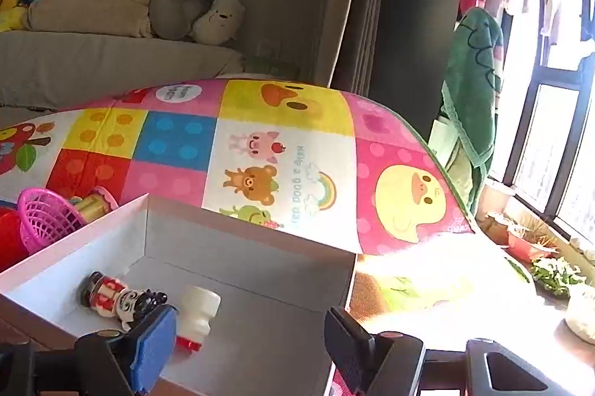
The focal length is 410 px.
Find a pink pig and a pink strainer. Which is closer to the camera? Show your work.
Pink pig: pixel (263, 145), depth ≈ 55.9 cm
Pink strainer: pixel (48, 217), depth ≈ 32.3 cm
Depths: 32.3 < 55.9
Closer: pink strainer
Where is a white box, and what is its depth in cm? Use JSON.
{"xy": [263, 367], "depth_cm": 28.6}
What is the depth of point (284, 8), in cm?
129.3
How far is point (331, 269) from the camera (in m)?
0.333
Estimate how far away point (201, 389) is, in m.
0.254
